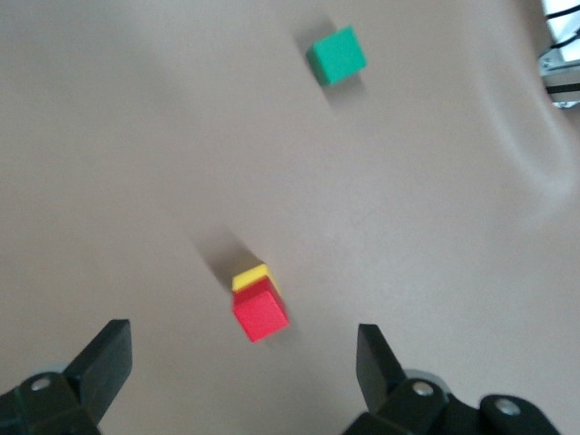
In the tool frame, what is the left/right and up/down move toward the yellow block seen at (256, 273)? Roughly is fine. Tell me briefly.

The gripper should go 1 centimetre left and 6 centimetres down.

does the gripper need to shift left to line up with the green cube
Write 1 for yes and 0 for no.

0

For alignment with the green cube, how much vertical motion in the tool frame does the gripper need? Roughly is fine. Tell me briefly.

It's 20 centimetres up.

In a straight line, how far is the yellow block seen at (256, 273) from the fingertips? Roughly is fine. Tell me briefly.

approx 34 centimetres

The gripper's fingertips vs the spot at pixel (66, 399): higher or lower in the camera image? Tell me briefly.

The gripper's fingertips are higher in the camera image.

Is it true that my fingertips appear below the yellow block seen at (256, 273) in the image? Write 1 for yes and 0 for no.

1.

